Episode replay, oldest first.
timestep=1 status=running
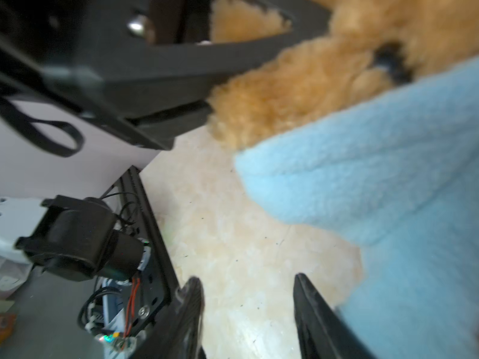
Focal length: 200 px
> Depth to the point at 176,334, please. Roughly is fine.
Close to 3 inches.
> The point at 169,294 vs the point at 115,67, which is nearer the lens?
Looks like the point at 115,67.
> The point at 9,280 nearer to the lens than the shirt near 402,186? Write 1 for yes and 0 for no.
0
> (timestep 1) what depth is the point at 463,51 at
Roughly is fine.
2 inches.
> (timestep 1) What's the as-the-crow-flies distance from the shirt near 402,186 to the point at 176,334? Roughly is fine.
Somewhere around 3 inches.
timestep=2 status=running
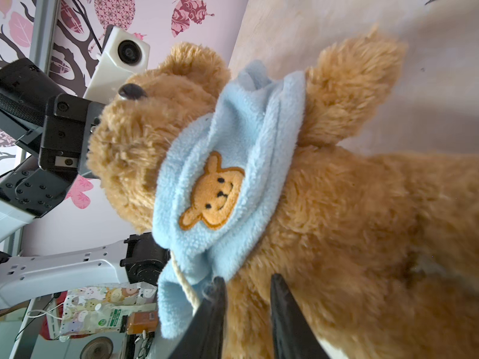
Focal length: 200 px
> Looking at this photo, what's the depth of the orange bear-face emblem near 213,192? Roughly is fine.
The camera is 4 inches from the orange bear-face emblem near 213,192.
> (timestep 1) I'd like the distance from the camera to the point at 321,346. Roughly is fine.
Estimated at 3 inches.
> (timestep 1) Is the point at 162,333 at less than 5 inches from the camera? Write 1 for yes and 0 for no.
1
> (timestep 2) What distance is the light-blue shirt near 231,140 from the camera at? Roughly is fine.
The camera is 4 inches from the light-blue shirt near 231,140.
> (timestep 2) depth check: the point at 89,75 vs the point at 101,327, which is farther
The point at 101,327 lies farther out.
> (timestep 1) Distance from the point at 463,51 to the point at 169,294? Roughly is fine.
About 13 inches, straight-line.
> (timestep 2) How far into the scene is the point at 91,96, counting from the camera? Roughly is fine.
8 inches, roughly.
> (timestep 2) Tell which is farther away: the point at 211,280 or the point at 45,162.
The point at 45,162 lies farther out.
